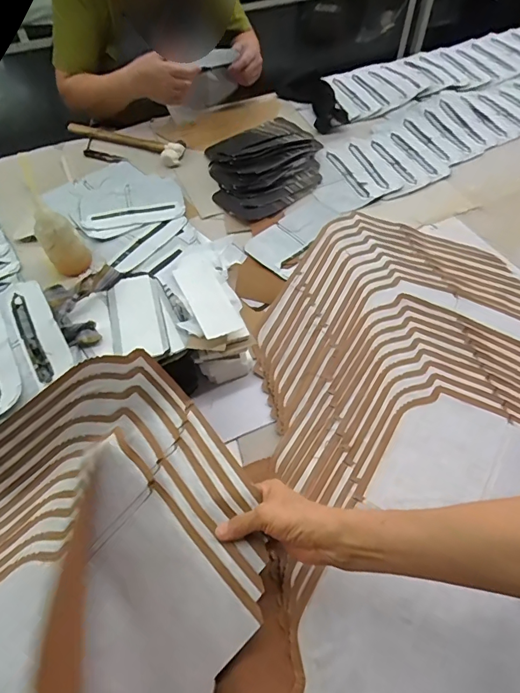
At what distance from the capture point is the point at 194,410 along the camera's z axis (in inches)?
21.30

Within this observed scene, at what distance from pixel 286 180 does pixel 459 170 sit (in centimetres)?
37.4

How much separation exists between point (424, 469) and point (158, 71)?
3.042 feet

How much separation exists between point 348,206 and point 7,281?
653 millimetres

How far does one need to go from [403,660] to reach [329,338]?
1.345ft

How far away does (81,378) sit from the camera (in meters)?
0.527

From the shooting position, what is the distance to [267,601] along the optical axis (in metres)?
0.453

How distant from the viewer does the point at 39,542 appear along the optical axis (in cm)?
48.0

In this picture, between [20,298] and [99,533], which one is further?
[20,298]

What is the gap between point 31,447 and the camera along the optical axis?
523mm

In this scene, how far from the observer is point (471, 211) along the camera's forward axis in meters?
0.866

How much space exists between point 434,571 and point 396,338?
1.240 feet

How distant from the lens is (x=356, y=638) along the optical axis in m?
0.434

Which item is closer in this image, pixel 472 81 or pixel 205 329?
pixel 205 329

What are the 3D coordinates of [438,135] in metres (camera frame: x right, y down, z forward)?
(0.420, -0.496, 1.011)

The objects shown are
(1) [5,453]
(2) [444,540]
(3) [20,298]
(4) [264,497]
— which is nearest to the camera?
(2) [444,540]

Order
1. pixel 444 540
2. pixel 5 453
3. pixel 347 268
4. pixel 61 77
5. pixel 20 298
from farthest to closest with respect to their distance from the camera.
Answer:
pixel 61 77 > pixel 347 268 > pixel 20 298 > pixel 5 453 > pixel 444 540

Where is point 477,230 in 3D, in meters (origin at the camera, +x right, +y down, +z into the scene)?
(0.423, -0.226, 0.837)

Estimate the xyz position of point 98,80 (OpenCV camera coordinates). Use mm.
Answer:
(-369, -608, 984)

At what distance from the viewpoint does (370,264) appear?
0.762 m

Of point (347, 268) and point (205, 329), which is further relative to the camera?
point (347, 268)

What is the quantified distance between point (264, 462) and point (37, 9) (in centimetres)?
250.2

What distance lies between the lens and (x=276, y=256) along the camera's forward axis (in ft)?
2.589
